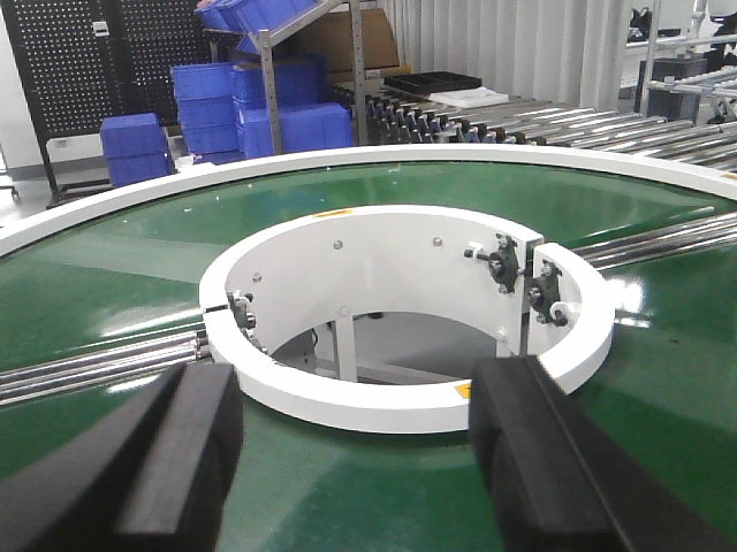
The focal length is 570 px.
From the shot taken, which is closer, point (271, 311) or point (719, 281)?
point (719, 281)

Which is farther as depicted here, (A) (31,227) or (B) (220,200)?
(B) (220,200)

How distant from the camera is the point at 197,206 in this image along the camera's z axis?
139.6cm

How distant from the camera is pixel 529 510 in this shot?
0.081 meters

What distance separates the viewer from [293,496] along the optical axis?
53.8cm

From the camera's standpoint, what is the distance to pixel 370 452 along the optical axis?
0.585 metres

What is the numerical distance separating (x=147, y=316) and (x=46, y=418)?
9.24 inches

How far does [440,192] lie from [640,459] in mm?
883

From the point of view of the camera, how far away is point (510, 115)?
2337mm

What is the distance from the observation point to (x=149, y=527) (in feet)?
0.265

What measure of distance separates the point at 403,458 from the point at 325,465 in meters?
0.079

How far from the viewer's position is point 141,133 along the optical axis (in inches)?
136.45

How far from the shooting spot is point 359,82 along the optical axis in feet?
8.057

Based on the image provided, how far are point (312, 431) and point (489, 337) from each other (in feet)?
2.141

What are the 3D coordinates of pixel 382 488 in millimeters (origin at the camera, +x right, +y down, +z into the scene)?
(27, 224, 541)

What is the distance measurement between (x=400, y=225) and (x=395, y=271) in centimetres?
10.2

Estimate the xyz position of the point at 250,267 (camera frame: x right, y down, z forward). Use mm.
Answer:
(-185, 28, 1015)

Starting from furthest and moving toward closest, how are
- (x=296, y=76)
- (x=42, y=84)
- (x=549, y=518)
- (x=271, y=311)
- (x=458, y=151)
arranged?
1. (x=42, y=84)
2. (x=296, y=76)
3. (x=458, y=151)
4. (x=271, y=311)
5. (x=549, y=518)

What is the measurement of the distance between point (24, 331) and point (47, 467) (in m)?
0.911

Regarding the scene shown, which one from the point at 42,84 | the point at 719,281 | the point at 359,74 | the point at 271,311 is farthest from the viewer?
the point at 42,84

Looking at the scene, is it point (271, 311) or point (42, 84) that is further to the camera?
point (42, 84)

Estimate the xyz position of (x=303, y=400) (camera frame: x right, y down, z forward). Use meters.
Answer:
(-0.055, 0.161, 0.613)

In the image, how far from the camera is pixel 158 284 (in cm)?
99.2
